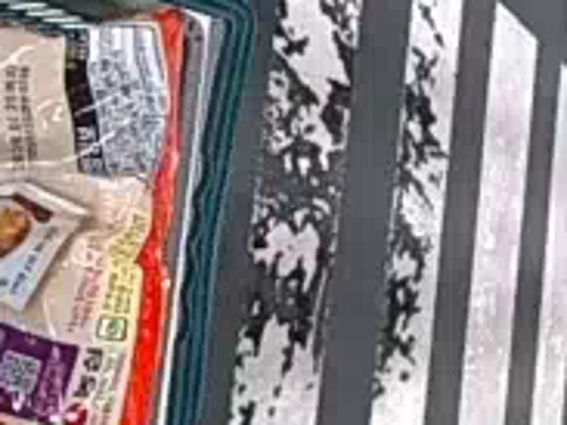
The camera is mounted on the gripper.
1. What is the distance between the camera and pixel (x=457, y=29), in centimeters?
The depth is 268.2 centimeters.
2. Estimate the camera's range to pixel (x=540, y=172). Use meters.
About 3.552 meters.
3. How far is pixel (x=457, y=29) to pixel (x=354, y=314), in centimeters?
Looks like 122.9 centimeters.
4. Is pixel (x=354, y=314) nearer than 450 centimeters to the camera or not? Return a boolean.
true
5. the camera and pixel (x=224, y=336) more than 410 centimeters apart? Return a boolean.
false
